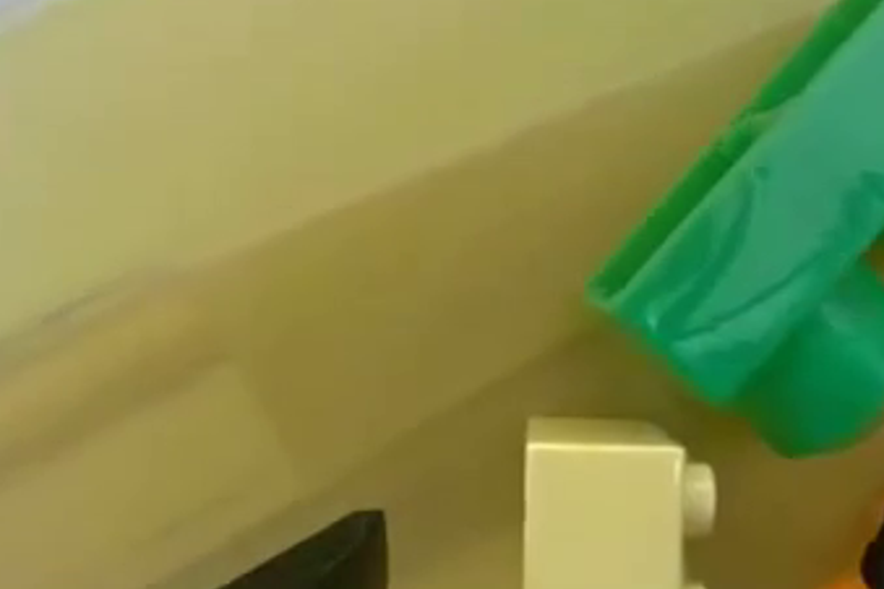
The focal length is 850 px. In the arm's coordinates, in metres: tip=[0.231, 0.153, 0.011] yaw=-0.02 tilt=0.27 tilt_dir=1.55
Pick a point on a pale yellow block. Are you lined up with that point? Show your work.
Pale yellow block: at (621, 499)
Where the gripper would land: (627, 540)
Offset right in the image ~ -0.002 m
Offset up in the image ~ 0.006 m
Image right, in the arm's axes = (cos(yaw), sin(yaw)) = (cos(-0.02), sin(-0.02)) = (1.000, -0.020)
Image up, in the arm's axes = (-sin(yaw), cos(yaw)) = (0.020, 1.000)
Move = offset right * image right + offset up * image up = -0.002 * (1.000, -0.020) + 0.006 * (0.020, 1.000) = (-0.002, 0.006) m
Goal = tip + move = (0.231, 0.153) + (-0.002, 0.006) = (0.229, 0.159) m
Distance to move = sqrt((-0.002)**2 + 0.006**2) = 0.006 m
Lined up (within 0.02 m)? 0.006 < 0.02, so yes
